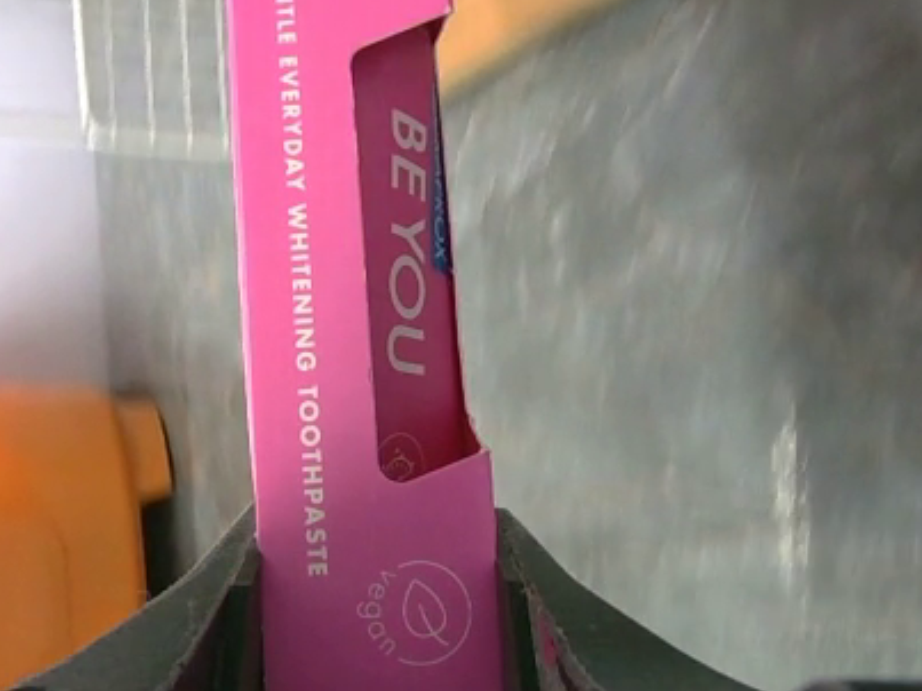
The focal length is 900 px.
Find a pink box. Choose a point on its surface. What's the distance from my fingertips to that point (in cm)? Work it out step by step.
Where the fingertips would meet: at (387, 525), depth ≈ 14.9 cm
Pink box: at (374, 488), depth ≈ 11.7 cm
Forward = object depth - fingertip depth = 11.7 - 14.9 = -3.2 cm
Right of the fingertips ≈ -0.1 cm
Down from the fingertips ≈ -0.9 cm
Straight-line distance = √(forward² + right² + down²) = √((-3.2)² + (-0.1)² + (-0.9)²) = 3.3 cm
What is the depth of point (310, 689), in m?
0.113
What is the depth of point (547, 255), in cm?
22.0
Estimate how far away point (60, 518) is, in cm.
49.3
